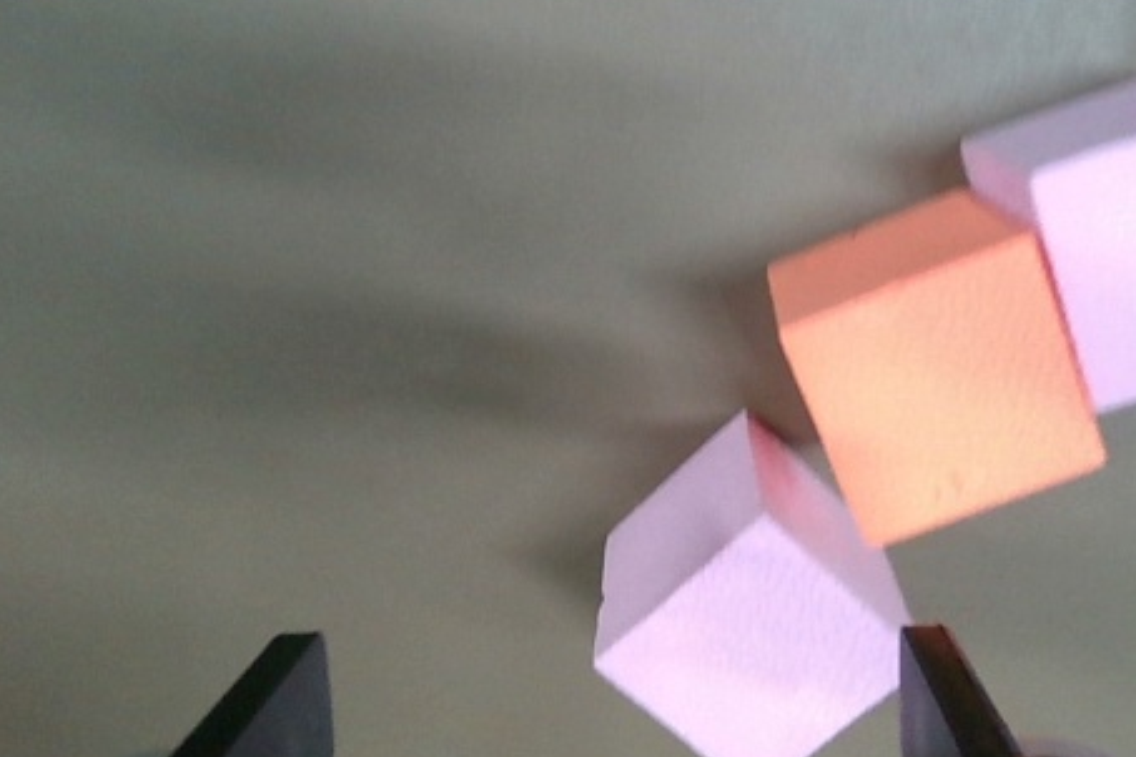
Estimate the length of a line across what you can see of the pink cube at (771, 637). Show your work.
True size ≈ 8.3 cm
Edge pixels: (640, 505), (854, 720)
Apparent size = √((854 - 640)² + (720 - 505)²) = 303 px
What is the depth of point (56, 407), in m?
0.289
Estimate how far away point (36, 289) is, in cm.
27.9
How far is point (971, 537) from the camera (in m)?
0.298
